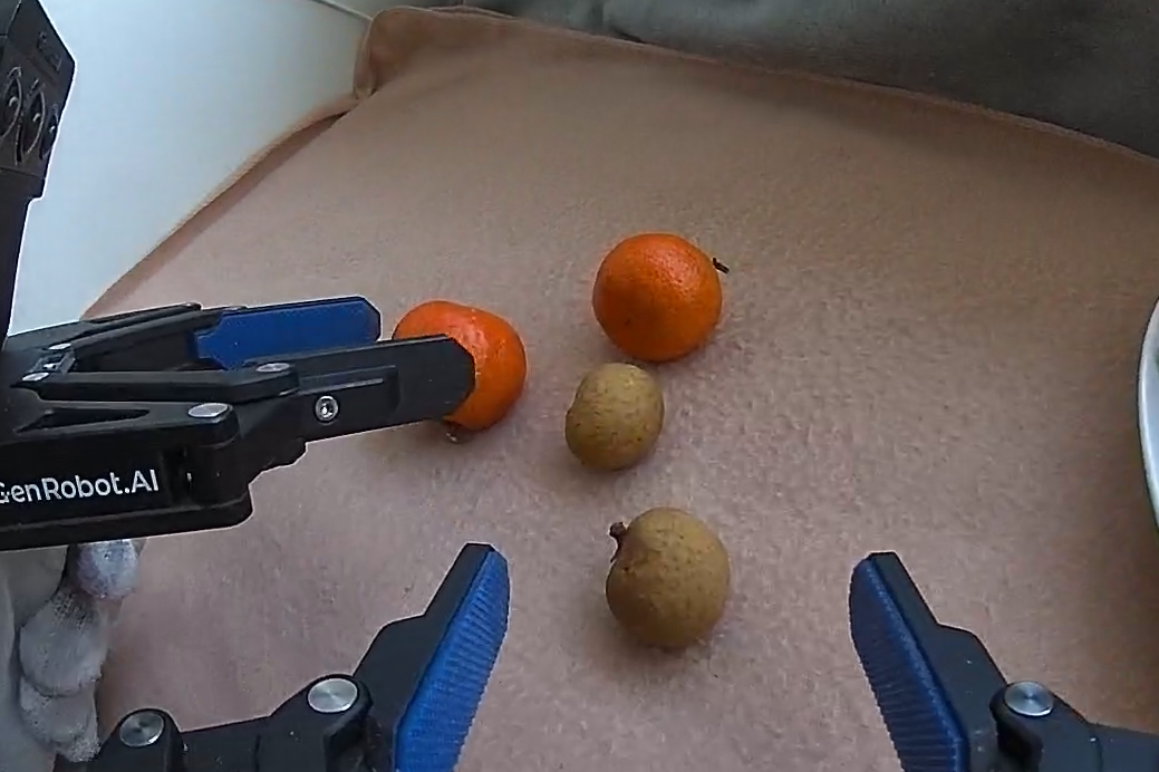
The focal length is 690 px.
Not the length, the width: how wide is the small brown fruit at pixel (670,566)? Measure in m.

approx. 0.025 m

